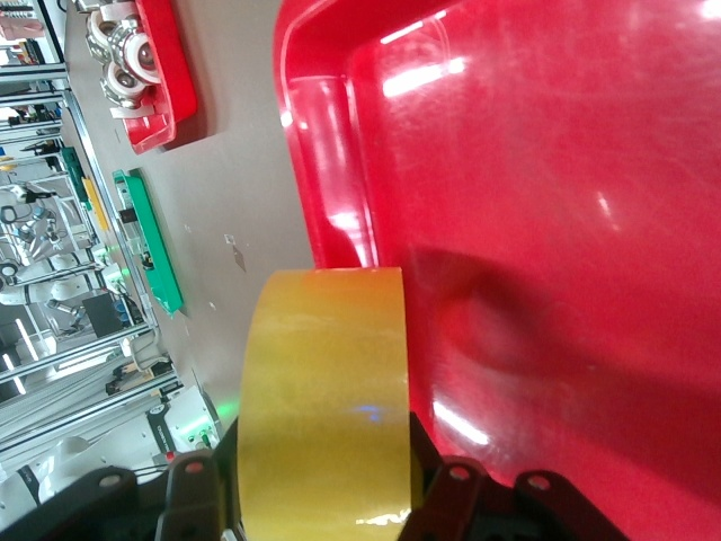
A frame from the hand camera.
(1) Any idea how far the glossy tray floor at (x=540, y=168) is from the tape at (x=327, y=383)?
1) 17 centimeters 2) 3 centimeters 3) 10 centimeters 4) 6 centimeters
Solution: 3)
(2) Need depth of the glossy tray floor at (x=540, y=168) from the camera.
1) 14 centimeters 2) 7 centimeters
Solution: 1)
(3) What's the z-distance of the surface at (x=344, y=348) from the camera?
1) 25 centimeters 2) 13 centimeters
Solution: 2)
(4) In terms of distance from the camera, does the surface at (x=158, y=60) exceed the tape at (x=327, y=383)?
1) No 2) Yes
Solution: 2)
